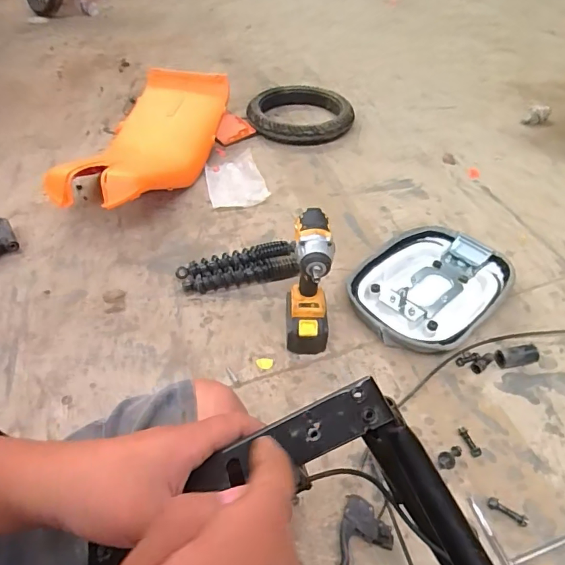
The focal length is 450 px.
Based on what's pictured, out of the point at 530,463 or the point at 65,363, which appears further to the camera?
the point at 65,363

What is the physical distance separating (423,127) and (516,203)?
507 millimetres

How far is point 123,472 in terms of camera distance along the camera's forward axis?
0.270m

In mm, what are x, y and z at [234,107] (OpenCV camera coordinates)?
(-175, -645, 1656)

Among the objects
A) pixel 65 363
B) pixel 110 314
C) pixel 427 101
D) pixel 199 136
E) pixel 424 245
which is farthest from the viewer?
pixel 427 101

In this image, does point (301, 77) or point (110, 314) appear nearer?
point (110, 314)

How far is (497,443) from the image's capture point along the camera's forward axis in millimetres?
750

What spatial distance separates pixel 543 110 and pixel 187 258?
1.411m

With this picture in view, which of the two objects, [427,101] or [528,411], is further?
[427,101]

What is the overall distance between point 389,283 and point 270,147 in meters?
0.698

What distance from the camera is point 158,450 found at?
0.279 m

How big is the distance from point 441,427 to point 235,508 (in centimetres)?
69.1

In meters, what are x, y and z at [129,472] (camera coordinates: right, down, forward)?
(-0.092, 0.115, 0.270)

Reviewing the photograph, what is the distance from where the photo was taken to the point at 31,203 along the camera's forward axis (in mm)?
1203

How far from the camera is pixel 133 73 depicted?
1.834 m

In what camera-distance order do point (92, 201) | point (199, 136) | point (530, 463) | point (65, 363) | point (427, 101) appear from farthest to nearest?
point (427, 101)
point (199, 136)
point (92, 201)
point (65, 363)
point (530, 463)

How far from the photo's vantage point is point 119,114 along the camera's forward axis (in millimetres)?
1584

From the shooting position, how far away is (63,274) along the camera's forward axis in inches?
40.07

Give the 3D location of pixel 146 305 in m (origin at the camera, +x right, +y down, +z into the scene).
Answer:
(-0.292, 0.049, 0.966)

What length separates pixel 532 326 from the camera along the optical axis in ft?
3.072

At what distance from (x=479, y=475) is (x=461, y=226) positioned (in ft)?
2.269

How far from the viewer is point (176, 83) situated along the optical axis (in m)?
1.412

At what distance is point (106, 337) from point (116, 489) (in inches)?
26.61
